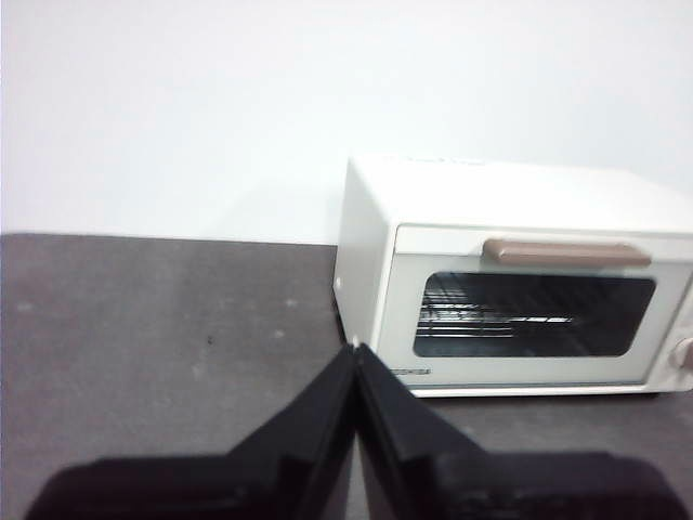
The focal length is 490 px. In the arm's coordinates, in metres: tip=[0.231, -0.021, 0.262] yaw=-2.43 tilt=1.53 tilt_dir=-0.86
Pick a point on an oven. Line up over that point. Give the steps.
Oven: pixel (520, 276)
Where the gripper would land: below the picture
Error right in the picture: about 0.154 m
Error up in the picture: about 0.286 m
Picture right, in the arm's axes = (cos(yaw), sin(yaw)) = (cos(-2.43), sin(-2.43)) = (-0.757, -0.653)
Picture up, in the arm's axes = (-sin(yaw), cos(yaw)) = (0.653, -0.757)
Move = error right * picture right + error up * picture up = 0.154 * (-0.757, -0.653) + 0.286 * (0.653, -0.757) = (0.070, -0.317) m
Target = tip + move = (0.231, -0.021) + (0.070, -0.317) = (0.301, -0.338) m
Length of the move = sqrt(0.070^2 + (-0.317)^2) = 0.325 m
Already lined up (within 0.02 m)? 0.325 >= 0.02, so no
